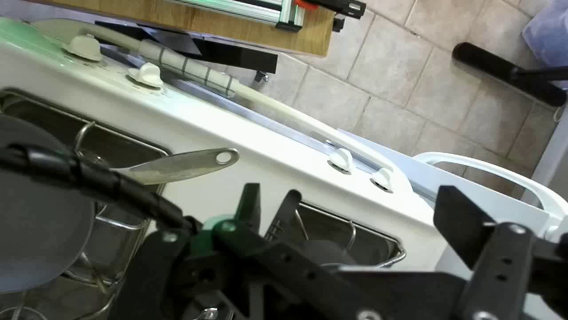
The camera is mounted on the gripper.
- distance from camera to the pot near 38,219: 0.42 m.
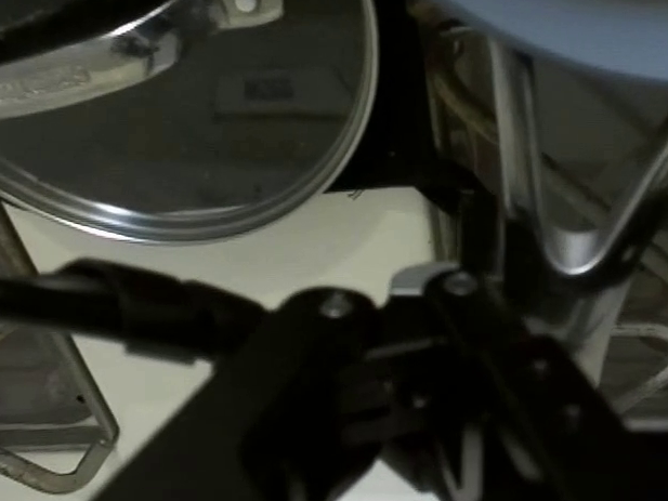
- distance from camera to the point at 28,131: 0.30 m.
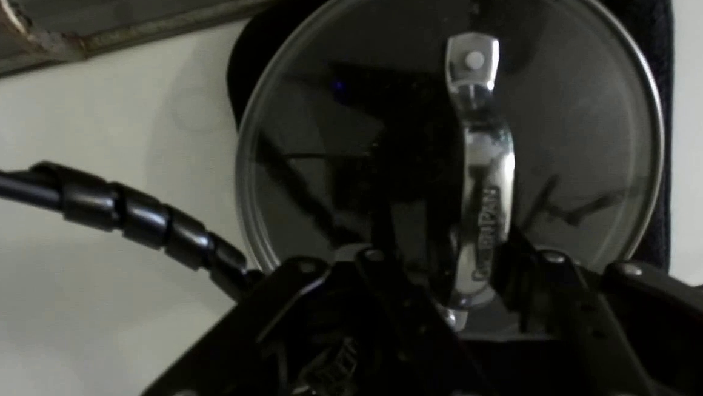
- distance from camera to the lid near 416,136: 0.17 m.
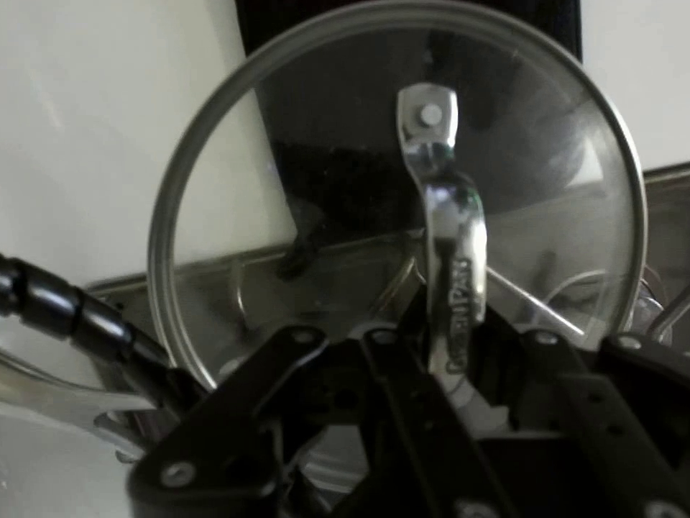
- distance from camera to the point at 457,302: 0.14 m.
